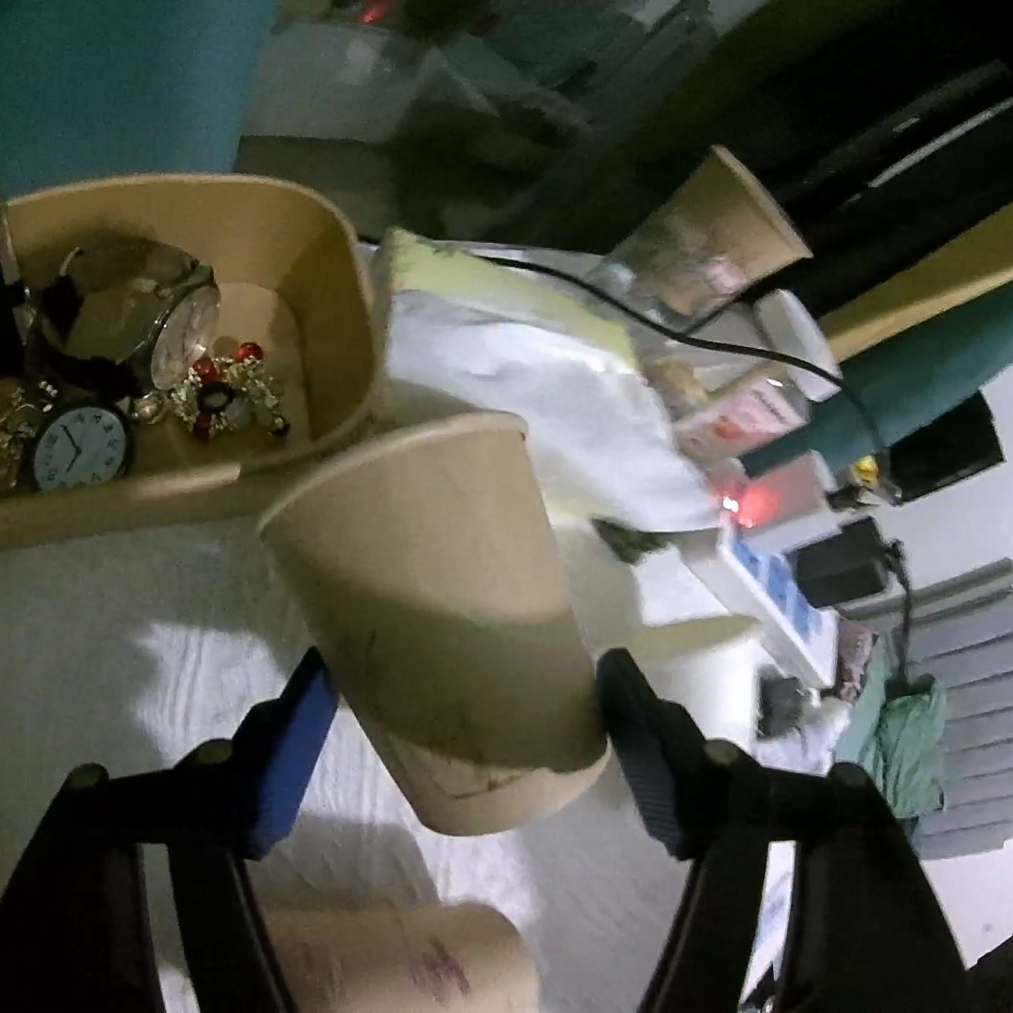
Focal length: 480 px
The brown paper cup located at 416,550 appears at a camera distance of 8.6 cm.
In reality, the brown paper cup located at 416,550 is 5.4 cm wide.
